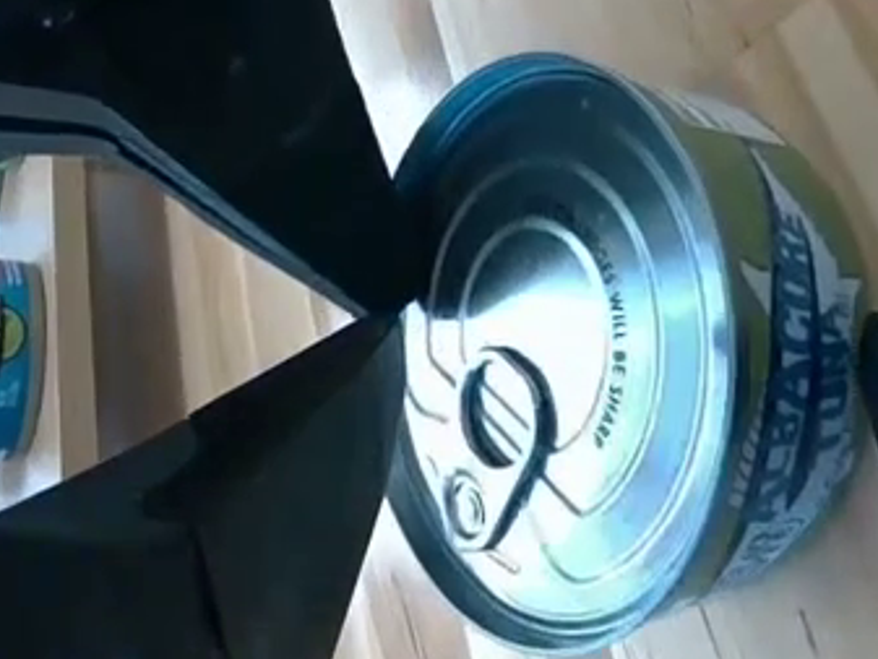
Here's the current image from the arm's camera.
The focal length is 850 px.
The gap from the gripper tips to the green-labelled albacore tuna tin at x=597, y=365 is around 0.6 cm.
